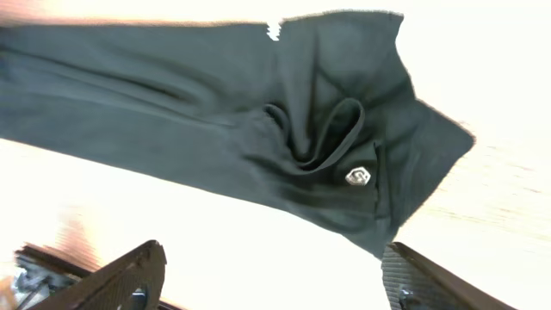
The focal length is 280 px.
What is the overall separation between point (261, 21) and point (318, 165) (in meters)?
0.16

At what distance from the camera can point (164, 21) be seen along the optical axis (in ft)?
1.01

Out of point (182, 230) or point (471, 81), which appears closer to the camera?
point (471, 81)

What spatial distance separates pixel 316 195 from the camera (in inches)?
10.35

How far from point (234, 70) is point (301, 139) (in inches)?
4.26

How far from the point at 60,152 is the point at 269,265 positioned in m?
0.36

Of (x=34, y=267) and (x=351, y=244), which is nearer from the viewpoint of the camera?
(x=351, y=244)

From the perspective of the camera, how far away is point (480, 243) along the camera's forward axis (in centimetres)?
28.6

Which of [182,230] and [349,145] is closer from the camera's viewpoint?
[349,145]

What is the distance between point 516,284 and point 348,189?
0.709 ft

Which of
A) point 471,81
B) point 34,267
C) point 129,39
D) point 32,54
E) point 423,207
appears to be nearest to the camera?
point 471,81

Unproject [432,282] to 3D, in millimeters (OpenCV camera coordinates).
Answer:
(38, 31, 66)

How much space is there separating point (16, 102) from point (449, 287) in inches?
22.03

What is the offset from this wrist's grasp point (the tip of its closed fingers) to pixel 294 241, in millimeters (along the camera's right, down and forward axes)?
(28, 75, 256)

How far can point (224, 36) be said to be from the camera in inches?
11.62

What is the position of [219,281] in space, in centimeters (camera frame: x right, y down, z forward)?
(-8.0, 18.8, 41.0)

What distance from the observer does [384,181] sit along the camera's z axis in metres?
0.25

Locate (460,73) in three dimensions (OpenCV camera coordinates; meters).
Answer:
(0.166, -0.071, 0.246)

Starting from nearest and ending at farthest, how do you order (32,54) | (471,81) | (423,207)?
(471,81)
(423,207)
(32,54)

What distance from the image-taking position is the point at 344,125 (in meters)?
0.26

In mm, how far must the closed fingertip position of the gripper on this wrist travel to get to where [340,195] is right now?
172

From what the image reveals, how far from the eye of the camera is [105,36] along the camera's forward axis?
0.34 meters

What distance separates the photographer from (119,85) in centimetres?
35.0

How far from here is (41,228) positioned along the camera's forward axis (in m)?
0.49

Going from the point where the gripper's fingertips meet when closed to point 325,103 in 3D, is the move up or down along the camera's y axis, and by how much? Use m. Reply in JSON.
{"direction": "up", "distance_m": 0.083}

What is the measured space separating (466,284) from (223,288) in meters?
0.41

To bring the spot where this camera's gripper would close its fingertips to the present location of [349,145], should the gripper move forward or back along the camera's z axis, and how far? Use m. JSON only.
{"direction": "forward", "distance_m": 0.156}
